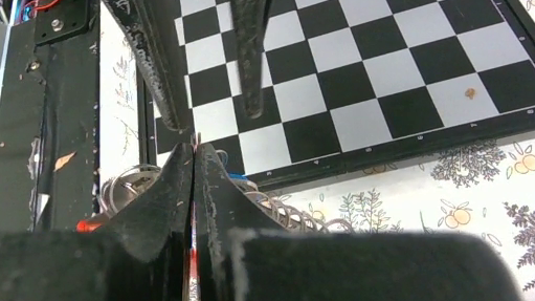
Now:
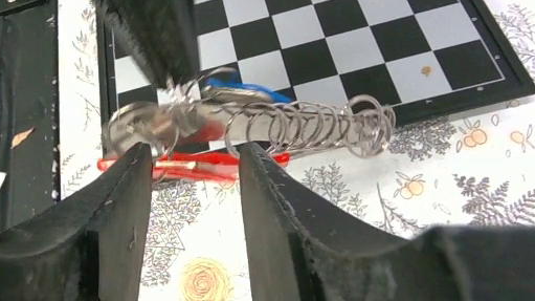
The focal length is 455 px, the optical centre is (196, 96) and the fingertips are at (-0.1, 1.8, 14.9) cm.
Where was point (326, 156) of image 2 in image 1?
[365, 182]
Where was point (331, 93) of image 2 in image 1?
[369, 117]
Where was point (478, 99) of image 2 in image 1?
[529, 122]
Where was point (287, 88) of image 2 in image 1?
[323, 112]
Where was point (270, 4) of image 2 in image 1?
[306, 28]
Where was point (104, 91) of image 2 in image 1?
[142, 116]
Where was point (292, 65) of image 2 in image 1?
[328, 89]
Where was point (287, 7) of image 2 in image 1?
[323, 31]
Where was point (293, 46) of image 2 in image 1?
[329, 70]
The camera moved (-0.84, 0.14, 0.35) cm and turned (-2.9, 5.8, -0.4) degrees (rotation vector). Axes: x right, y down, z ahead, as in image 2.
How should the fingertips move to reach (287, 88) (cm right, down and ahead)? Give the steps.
Same point in image 1: (323, 112)
Lens distortion: small, but the parallax is too slight for a reliable depth
Depth ≈ 35.2 cm
Right of the camera = (x - centre x) × depth / focal length = (287 - 196) × 35.2 / 455 = 7.0 cm
Down from the camera = (y - centre y) × depth / focal length = (88 - 96) × 35.2 / 455 = -0.6 cm
From the fingertips = (right, down, depth) - fingertips = (7.0, -0.6, 35.2) - (-0.1, 1.8, 14.9) = (7.1, -2.4, 20.3) cm
If I closed now, would that point be between the fingertips? no
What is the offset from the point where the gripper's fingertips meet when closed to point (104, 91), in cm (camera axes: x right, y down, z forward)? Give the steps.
Same point in image 1: (142, 116)
Lens distortion: small
With the camera's turn undone = (142, 116) rotated by (2.9, -5.8, 0.4) degrees = (95, 93)
Parallax in x = 95 - 104 = -9 px, too small to triangulate
Depth ≈ 39.4 cm
Right of the camera = (x - centre x) × depth / focal length = (104 - 196) × 39.4 / 455 = -8.0 cm
Down from the camera = (y - centre y) × depth / focal length = (91 - 96) × 39.4 / 455 = -0.4 cm
From the fingertips = (right, down, depth) - fingertips = (-8.0, -0.4, 39.4) - (-0.1, 1.8, 14.9) = (-7.9, -2.2, 24.5) cm
If I closed now, would that point be between the fingertips? no
